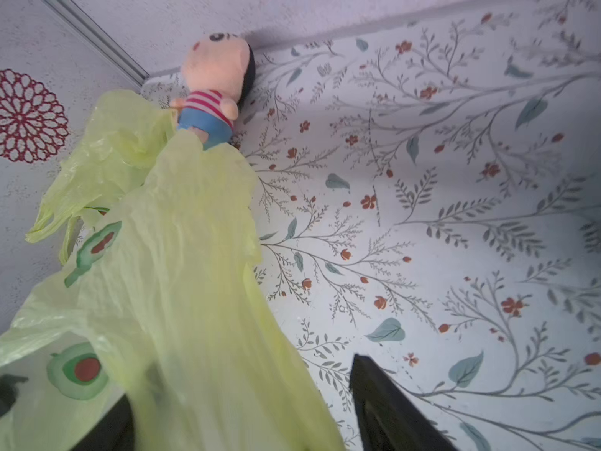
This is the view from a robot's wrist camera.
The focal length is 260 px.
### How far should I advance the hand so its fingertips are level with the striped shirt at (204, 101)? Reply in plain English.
The gripper's remaining advance to be level with the striped shirt is 13.8 inches.

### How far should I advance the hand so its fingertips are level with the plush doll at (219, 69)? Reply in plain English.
The gripper's remaining advance to be level with the plush doll at (219, 69) is 14.3 inches.

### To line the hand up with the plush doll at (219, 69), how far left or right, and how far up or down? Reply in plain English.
Lining up the fingers on the plush doll at (219, 69) means moving them 2.7 inches to the left and 4.3 inches up.

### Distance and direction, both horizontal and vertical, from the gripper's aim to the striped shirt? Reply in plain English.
To aim the arm at the striped shirt, jog it 3.6 inches to the left and 2.8 inches up.

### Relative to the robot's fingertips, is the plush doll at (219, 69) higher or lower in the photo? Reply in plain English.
The plush doll at (219, 69) is higher in the photo.

